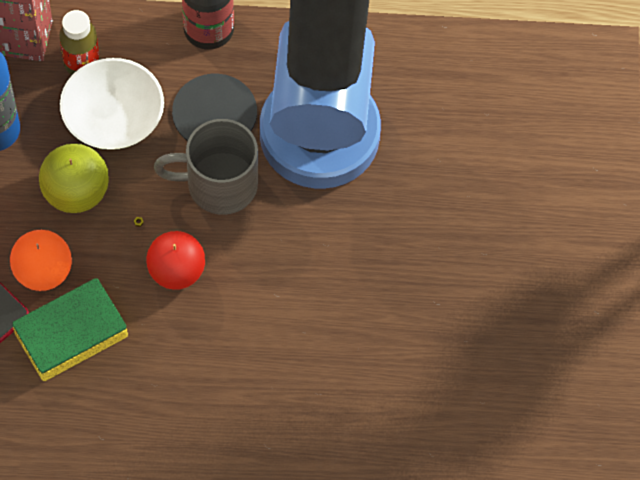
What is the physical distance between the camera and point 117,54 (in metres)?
2.494

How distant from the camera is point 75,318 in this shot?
232.1cm

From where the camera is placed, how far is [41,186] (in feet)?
7.778

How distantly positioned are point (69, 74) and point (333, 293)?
409mm

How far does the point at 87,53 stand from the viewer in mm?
2435

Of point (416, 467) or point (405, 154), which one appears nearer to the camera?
point (416, 467)

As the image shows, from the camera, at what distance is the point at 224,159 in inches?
95.87

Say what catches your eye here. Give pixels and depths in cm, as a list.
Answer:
- sponge [70,329]: 231.6 cm
- coaster [213,103]: 246.5 cm

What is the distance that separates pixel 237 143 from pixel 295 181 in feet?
0.257

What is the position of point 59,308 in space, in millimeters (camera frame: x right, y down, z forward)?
(-282, 74, 2326)

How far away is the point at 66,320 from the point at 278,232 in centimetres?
26.0

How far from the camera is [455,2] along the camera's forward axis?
3.593 metres

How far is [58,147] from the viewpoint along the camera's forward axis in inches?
93.67

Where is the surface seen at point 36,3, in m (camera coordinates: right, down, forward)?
(-0.316, -0.264, 2.394)

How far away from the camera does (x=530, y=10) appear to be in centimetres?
359.0

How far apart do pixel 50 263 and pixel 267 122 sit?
0.299 metres

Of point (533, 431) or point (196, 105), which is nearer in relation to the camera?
point (533, 431)
